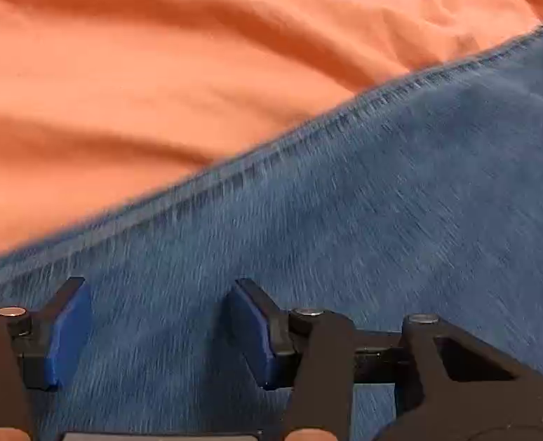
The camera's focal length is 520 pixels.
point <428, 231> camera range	0.20m
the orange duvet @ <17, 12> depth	0.23m
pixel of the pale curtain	not visible
